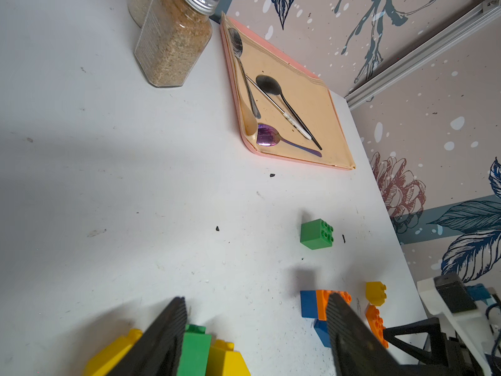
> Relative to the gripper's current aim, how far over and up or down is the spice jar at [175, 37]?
That's 7.8 centimeters to the left and 11.5 centimeters up.
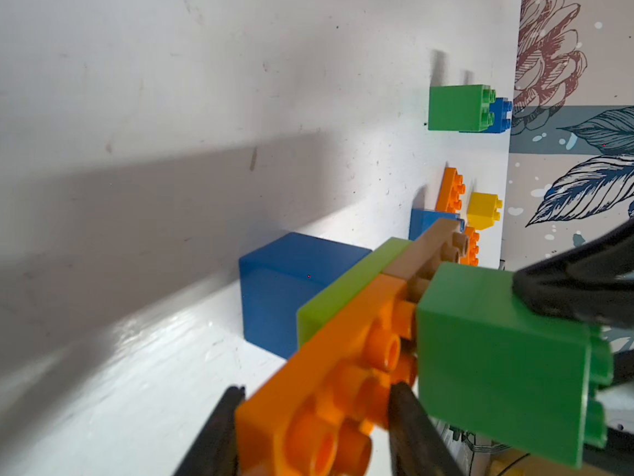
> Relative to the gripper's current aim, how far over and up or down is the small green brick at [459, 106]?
That's 11.0 centimeters to the right and 1.5 centimeters up.
